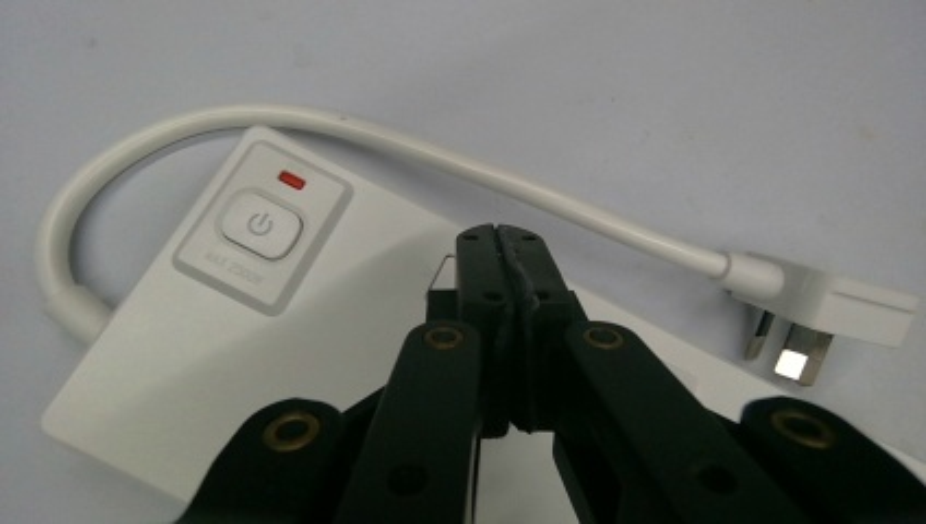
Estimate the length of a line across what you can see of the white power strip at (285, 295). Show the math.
Physical size ≈ 8.4 cm
Opposite edges: (153, 486), (365, 181)
Apparent size = √((365 − 153)² + (486 − 181)²) = 371 px
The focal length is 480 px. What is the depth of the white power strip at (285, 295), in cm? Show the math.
Depth = focal length × physical size / apparent size = 480 × 8.4 / 371 = 10.9 cm
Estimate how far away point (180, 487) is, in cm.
10.1
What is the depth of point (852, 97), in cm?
19.3
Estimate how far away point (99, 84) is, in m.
0.147
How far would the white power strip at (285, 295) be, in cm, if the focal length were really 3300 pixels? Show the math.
Depth = focal length × physical size / apparent size = 3300 × 8.4 / 371 = 74.7 cm
